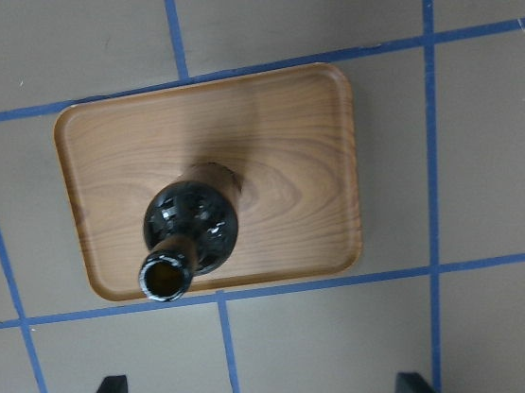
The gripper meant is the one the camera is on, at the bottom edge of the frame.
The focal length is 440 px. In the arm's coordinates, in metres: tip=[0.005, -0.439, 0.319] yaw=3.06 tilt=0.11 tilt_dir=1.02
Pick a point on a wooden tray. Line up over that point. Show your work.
Wooden tray: at (277, 127)
Where the gripper would land: (252, 217)
Error right in the picture ~ 0.027 m
Error up in the picture ~ 0.096 m
Picture right, in the arm's axes = (cos(yaw), sin(yaw)) = (cos(3.06), sin(3.06)) = (-0.997, 0.082)
Picture up, in the arm's axes = (-sin(yaw), cos(yaw)) = (-0.082, -0.997)
Move = error right * picture right + error up * picture up = 0.027 * (-0.997, 0.082) + 0.096 * (-0.082, -0.997) = (-0.035, -0.093) m
New position = tip + move = (0.005, -0.439) + (-0.035, -0.093) = (-0.030, -0.532) m
Length of the move = sqrt((-0.035)**2 + (-0.093)**2) = 0.099 m
Lined up before the move (within 0.02 m)? 0.099 >= 0.02, so no
